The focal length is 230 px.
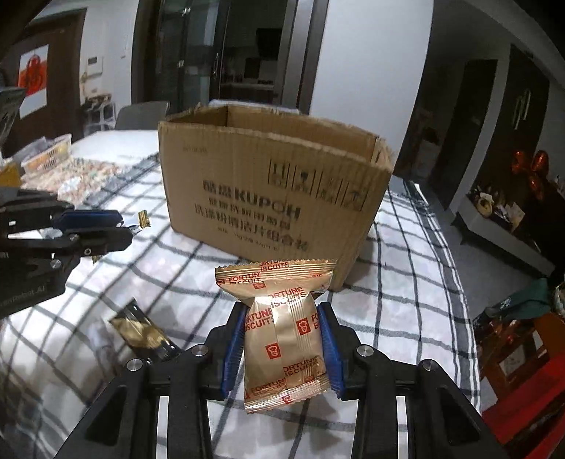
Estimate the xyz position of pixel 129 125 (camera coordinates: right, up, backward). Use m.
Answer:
(-0.685, 0.484, -0.771)

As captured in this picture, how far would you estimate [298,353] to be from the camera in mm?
89

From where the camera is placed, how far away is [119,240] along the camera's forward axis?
0.419 feet

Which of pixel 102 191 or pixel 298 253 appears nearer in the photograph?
pixel 298 253

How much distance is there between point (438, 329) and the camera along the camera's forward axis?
0.213 m

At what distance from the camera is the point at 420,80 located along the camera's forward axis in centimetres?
90.6

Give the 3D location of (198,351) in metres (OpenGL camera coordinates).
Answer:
(-0.032, -0.046, -0.072)

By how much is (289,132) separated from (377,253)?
0.215 meters

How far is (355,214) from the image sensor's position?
7.09 inches

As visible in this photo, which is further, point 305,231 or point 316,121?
point 316,121

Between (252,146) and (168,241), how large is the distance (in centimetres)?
18.1

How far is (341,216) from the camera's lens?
0.186 m

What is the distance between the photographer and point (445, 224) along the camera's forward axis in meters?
1.956

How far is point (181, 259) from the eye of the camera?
256 mm

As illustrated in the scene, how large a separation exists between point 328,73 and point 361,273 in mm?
1265

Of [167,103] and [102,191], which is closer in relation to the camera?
[102,191]

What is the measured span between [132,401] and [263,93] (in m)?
3.564

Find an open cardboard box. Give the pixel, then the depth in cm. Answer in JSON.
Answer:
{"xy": [275, 193], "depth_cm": 19.6}
